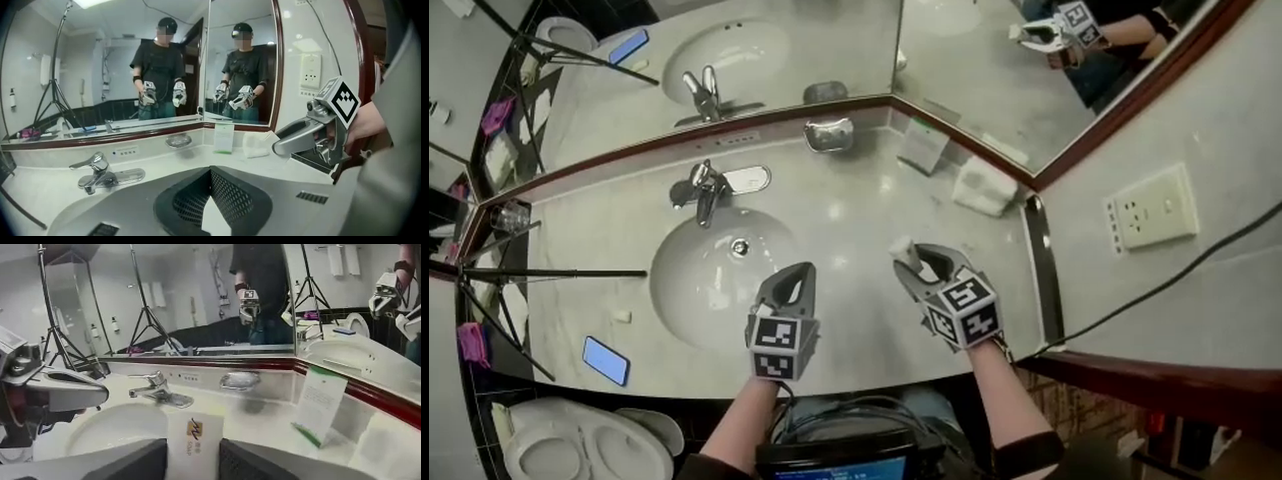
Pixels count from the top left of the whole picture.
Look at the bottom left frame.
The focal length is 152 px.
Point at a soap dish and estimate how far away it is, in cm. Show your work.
Pixel: (240, 381)
Edge pixels: (220, 381), (259, 381)
Span in the image = 259 - 220 = 39 px
Actual span ≈ 11.0 cm
Depth = focal length × actual span / span in the image = 152 × 11.0 / 39 = 42.9 cm
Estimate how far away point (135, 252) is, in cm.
176.5
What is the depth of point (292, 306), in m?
0.309
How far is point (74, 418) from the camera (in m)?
0.532
